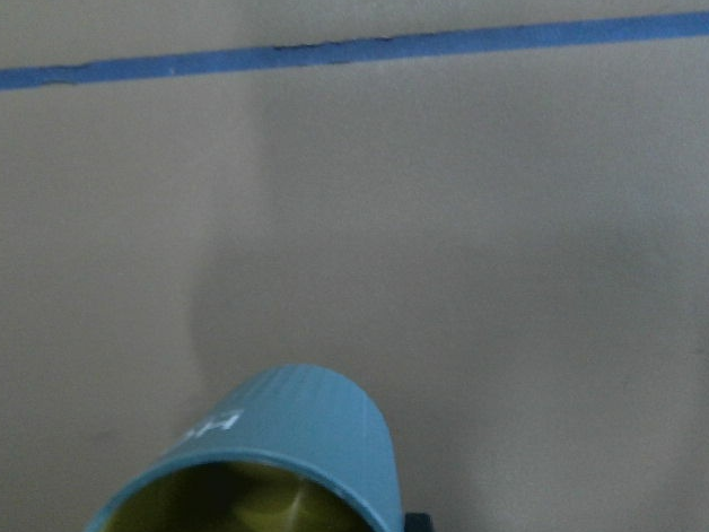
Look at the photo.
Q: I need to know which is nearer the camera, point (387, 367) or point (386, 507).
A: point (386, 507)
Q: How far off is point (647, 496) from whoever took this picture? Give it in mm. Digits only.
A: 231
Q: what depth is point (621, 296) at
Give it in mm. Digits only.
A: 227
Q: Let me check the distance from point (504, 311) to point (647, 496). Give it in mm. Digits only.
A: 104
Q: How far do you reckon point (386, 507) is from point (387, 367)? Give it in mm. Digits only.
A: 104
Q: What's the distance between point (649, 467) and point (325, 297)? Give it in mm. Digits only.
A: 161
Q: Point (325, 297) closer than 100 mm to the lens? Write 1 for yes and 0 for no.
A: 0
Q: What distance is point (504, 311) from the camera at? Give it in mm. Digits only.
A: 231
